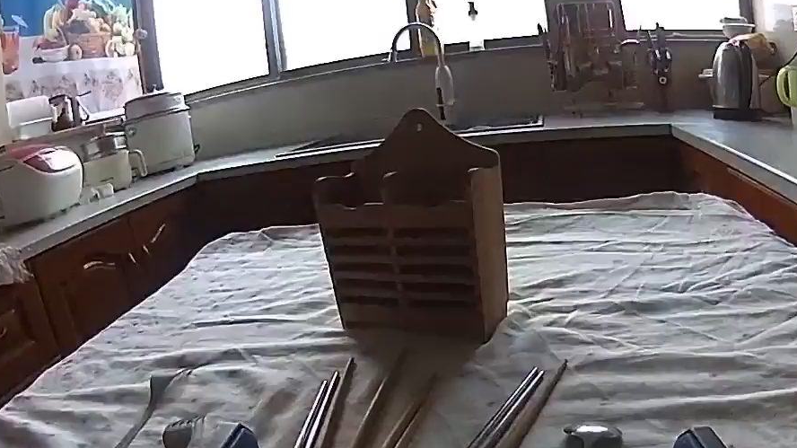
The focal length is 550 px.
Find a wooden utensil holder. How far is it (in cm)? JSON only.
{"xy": [412, 228], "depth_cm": 43.9}
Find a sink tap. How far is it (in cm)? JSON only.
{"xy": [442, 70], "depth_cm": 181.1}
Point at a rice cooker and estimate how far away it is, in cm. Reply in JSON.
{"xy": [158, 118], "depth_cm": 177.1}
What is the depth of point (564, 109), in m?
1.818
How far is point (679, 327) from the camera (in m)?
0.424
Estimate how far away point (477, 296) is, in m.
0.440
